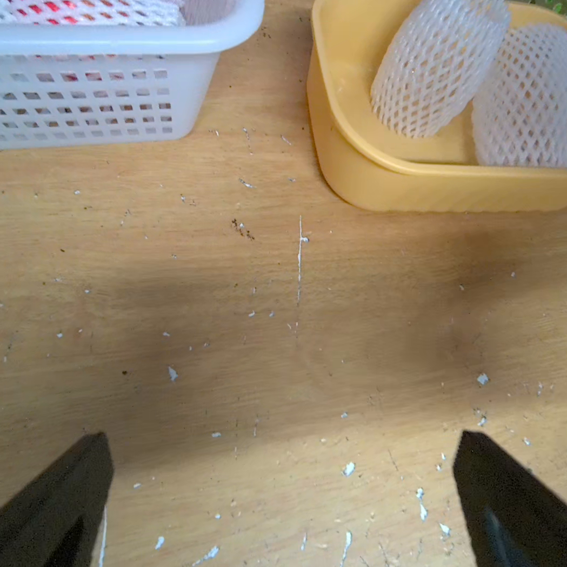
### I'm aiming for the yellow tub at column 446, row 187: left or right from here?
right

